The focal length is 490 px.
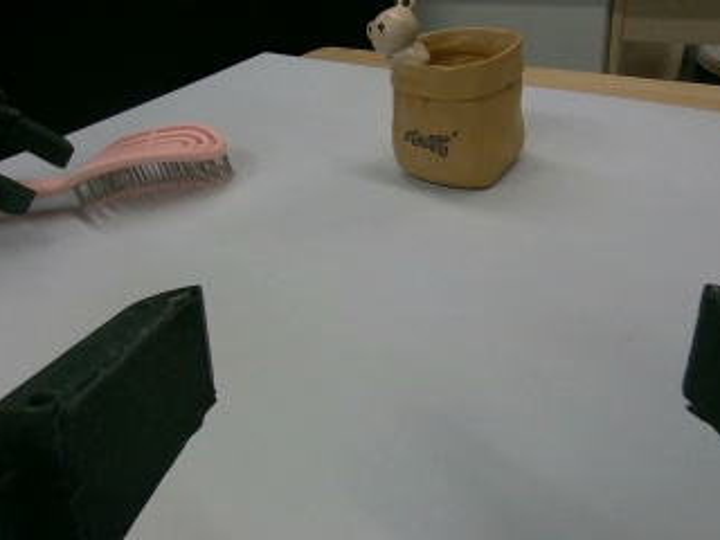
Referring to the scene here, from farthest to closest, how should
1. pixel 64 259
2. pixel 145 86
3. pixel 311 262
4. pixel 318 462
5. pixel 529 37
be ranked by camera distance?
pixel 529 37 → pixel 145 86 → pixel 64 259 → pixel 311 262 → pixel 318 462

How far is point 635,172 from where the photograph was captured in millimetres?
279

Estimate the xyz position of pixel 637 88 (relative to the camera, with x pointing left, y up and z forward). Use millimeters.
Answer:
(-244, 159, 408)

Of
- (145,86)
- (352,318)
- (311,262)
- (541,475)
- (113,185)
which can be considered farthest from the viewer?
(145,86)

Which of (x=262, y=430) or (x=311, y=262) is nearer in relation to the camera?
(x=262, y=430)

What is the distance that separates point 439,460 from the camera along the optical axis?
16.9cm

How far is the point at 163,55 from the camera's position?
4.203 feet

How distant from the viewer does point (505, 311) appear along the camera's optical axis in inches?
8.51

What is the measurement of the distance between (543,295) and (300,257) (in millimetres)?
136

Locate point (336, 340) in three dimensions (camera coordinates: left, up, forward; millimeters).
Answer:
(10, -33, 227)

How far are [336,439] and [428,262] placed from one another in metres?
0.108

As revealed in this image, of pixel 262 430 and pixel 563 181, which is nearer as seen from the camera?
pixel 262 430

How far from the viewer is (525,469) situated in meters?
0.159

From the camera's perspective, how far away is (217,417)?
0.208 metres

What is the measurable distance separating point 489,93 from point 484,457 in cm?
19.0

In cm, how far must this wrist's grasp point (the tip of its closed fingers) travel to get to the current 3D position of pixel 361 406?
9.9

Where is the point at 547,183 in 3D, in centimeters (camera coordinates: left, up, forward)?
(-11.5, 5.3, 28.9)

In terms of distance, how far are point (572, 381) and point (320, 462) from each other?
0.326 feet

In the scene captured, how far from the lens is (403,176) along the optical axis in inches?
13.12

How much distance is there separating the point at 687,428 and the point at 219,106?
514 mm

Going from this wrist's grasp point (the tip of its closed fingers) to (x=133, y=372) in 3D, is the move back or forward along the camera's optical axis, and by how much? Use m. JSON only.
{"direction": "back", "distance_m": 0.041}

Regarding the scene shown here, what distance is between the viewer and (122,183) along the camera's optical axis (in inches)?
15.66

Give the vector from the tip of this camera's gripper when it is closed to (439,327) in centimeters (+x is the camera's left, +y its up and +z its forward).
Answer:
(-1.8, -1.9, 10.7)

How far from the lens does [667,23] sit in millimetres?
1186

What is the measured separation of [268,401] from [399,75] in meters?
0.192

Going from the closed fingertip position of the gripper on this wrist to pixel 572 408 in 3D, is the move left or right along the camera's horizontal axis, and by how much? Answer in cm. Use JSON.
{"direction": "right", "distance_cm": 5.9}

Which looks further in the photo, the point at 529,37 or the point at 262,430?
the point at 529,37
